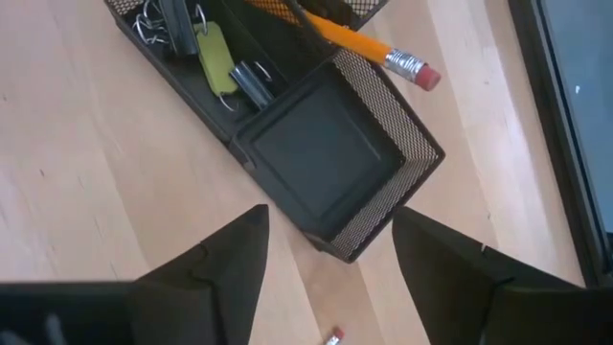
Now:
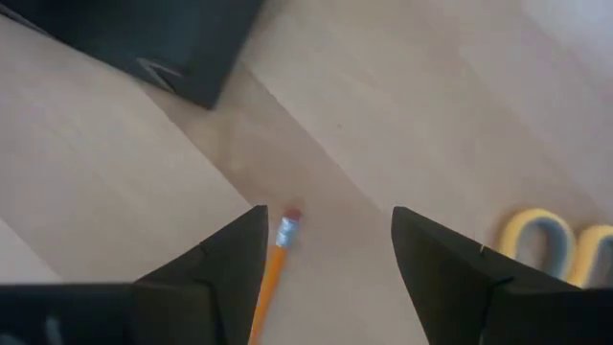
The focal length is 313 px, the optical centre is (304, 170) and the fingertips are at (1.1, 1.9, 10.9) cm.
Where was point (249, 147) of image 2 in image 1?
[328, 278]
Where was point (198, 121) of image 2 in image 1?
[304, 251]
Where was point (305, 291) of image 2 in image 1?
out of view
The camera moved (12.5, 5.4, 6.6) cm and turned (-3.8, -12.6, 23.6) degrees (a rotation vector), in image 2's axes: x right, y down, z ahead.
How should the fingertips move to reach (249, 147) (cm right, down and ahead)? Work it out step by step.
Same point in image 1: (328, 278)
Lens distortion: small
Corrected for the turn = (328, 278) rotated by (3.8, 12.6, -23.6) degrees = (436, 228)
Parallax in x = 436 − 249 = 187 px
Pixels from centre = 436 − 304 = 132 px
Depth = (focal length × move right − pixels from centre × move ahead) / parallax = (313 × 12.5 − 132 × 6.6) / 187 = (3912.5 − 871.2) / 187 = 3041.3 / 187 = 16.3 cm
Right of the camera = (x − centre x) × depth / focal length = (249 − 304) × 16.3 / 313 = -2.9 cm
Down from the camera = (y − centre y) × depth / focal length = (147 − 170) × 16.3 / 313 = -1.2 cm
Offset = (right, down, depth) − fingertips = (-2.9, -1.2, 16.3) − (1.1, 1.9, 10.9) = (-4.0, -3.1, 5.4) cm
Would closing now pinch that exact spot? no
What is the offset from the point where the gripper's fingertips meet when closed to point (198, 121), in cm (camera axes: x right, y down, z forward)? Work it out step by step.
Same point in image 1: (304, 251)
Lens distortion: small
Corrected for the turn = (304, 251) rotated by (3.8, 12.6, -23.6) degrees = (401, 211)
Parallax in x = 401 − 198 = 203 px
Pixels from centre = 401 − 304 = 97 px
Depth = (focal length × move right − pixels from centre × move ahead) / parallax = (313 × 12.5 − 97 × 6.6) / 203 = (3912.5 − 640.2) / 203 = 3272.3 / 203 = 16.1 cm
Right of the camera = (x − centre x) × depth / focal length = (198 − 304) × 16.1 / 313 = -5.5 cm
Down from the camera = (y − centre y) × depth / focal length = (121 − 170) × 16.1 / 313 = -2.5 cm
Offset = (right, down, depth) − fingertips = (-5.5, -2.5, 16.1) − (1.1, 1.9, 10.9) = (-6.6, -4.4, 5.2) cm
Would closing now pinch that exact spot? no
